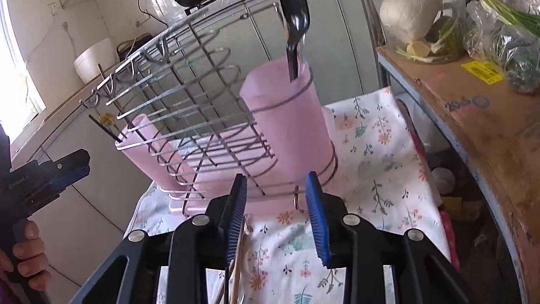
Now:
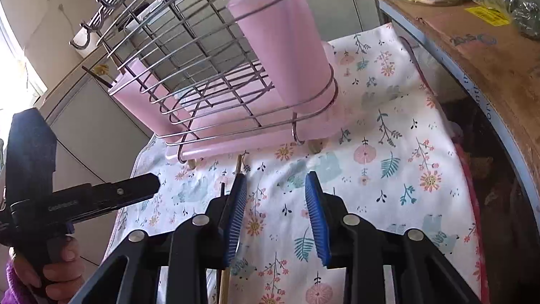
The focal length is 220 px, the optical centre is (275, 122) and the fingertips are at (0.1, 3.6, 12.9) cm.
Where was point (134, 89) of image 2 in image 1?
[143, 149]
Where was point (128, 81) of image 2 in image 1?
[136, 140]
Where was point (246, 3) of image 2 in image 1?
[261, 98]
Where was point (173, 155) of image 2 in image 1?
[177, 208]
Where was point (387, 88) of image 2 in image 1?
[382, 157]
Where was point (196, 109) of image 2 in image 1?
[199, 165]
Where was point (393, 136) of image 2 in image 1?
[385, 205]
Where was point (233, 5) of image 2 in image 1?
[248, 97]
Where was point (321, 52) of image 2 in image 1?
[324, 132]
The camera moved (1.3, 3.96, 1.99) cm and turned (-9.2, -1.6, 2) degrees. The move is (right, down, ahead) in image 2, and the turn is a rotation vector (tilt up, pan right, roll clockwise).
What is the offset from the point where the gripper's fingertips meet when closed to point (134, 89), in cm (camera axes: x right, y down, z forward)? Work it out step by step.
Match in image 1: (143, 149)
Lens distortion: too large to triangulate
Depth by eye ≈ 23.1 cm
Right of the camera ≈ -17.6 cm
Down from the camera ≈ -4.1 cm
Offset = (right, down, depth) - fingertips = (-17.6, -4.1, 23.1) - (0.1, 3.6, 12.9) = (-17.7, -7.7, 10.2) cm
Between the fingers? no
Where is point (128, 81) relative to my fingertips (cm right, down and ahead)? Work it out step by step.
Match in image 1: (136, 140)
Lens distortion: too large to triangulate
Depth by eye ≈ 22.2 cm
Right of the camera ≈ -18.1 cm
Down from the camera ≈ -5.0 cm
Offset = (right, down, depth) - fingertips = (-18.1, -5.0, 22.2) - (0.1, 3.6, 12.9) = (-18.2, -8.6, 9.3) cm
Between the fingers? no
